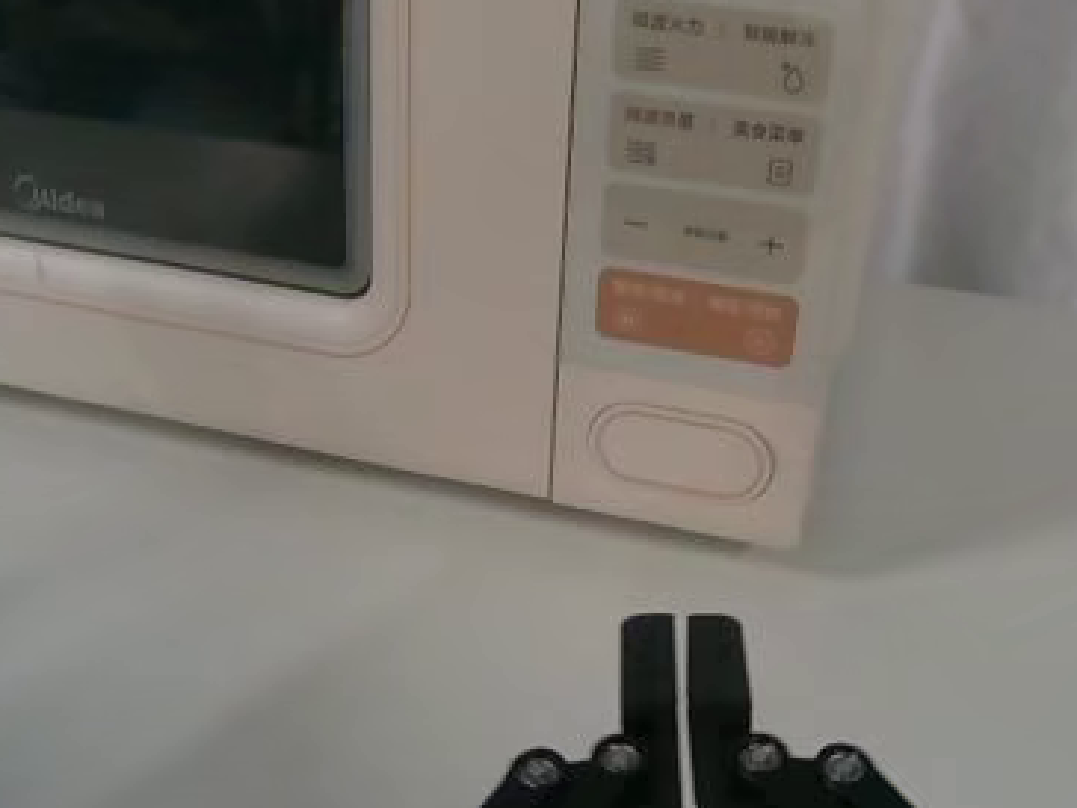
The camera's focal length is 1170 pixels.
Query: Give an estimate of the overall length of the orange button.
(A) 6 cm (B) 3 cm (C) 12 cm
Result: (A)
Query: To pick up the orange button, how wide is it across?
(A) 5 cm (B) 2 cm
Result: (B)
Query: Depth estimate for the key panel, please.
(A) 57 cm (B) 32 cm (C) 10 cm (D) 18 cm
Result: (B)
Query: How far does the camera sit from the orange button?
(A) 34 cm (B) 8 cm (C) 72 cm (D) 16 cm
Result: (A)
